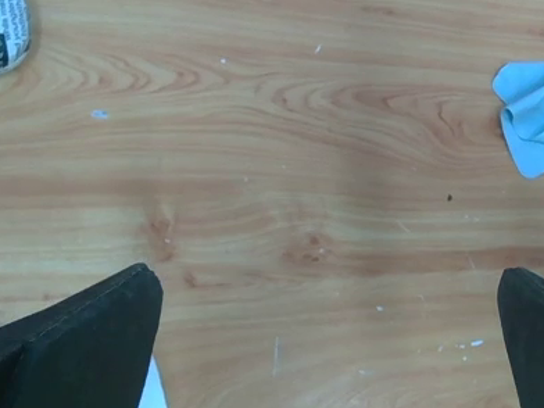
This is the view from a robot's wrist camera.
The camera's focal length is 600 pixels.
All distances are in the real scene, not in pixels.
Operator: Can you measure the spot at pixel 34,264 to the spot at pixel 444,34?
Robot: approximately 30.9 cm
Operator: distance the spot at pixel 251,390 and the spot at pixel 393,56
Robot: approximately 23.9 cm
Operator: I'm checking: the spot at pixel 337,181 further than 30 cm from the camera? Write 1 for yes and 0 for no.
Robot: 1
